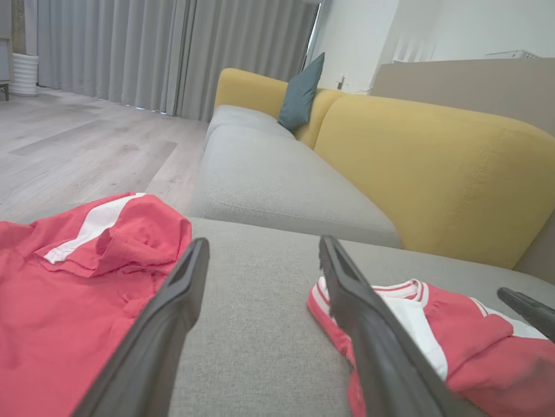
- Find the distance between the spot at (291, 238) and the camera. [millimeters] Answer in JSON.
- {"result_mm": 490}
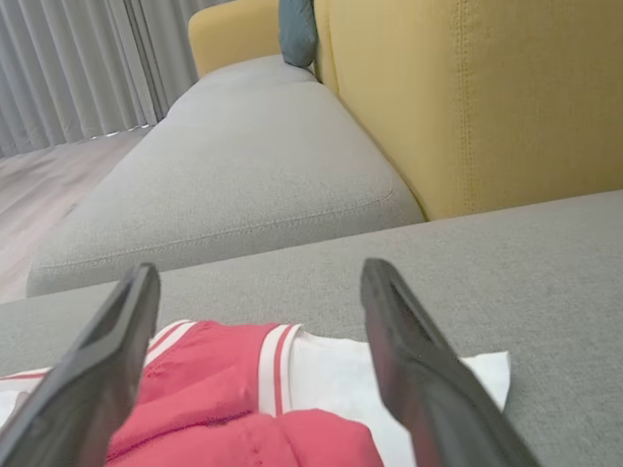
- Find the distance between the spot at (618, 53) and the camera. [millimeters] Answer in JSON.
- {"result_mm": 526}
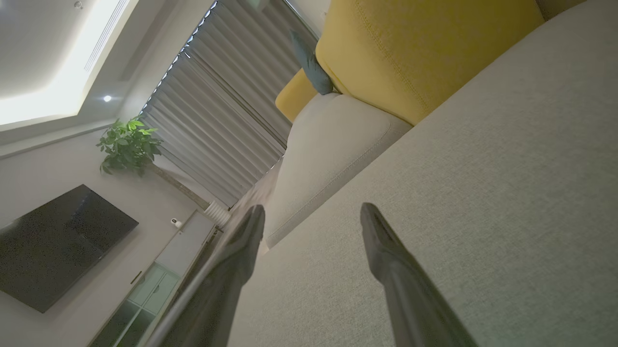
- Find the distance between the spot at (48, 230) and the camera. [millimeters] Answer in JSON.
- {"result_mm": 2037}
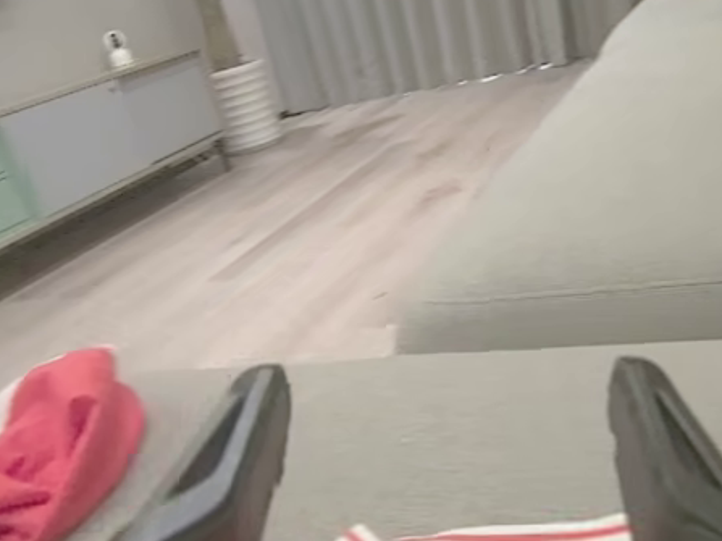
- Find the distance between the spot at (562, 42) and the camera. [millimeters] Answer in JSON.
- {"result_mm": 3613}
